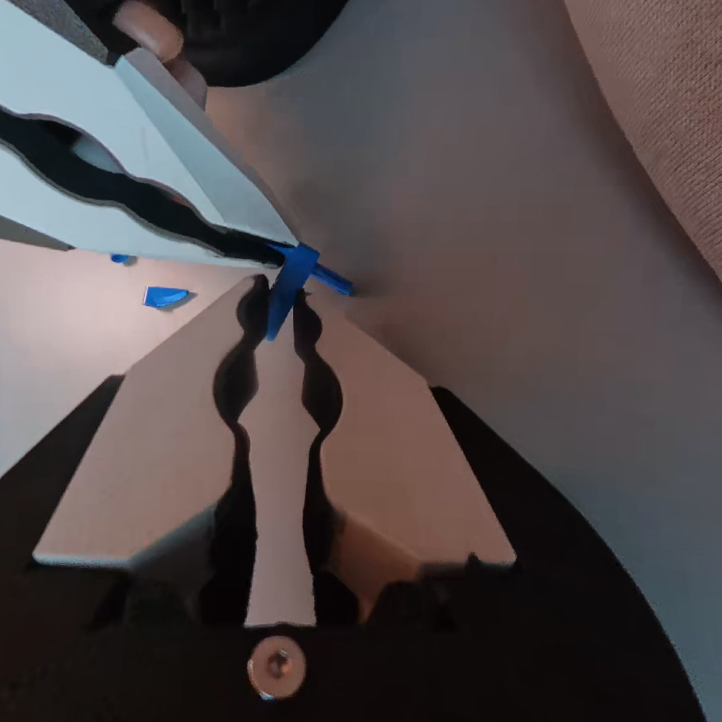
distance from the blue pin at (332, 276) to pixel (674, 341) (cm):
8.9
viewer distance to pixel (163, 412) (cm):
8.3
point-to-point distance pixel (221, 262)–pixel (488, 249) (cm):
7.9
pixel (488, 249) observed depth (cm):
14.8
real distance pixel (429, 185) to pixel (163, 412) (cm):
11.6
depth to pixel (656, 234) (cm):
13.2
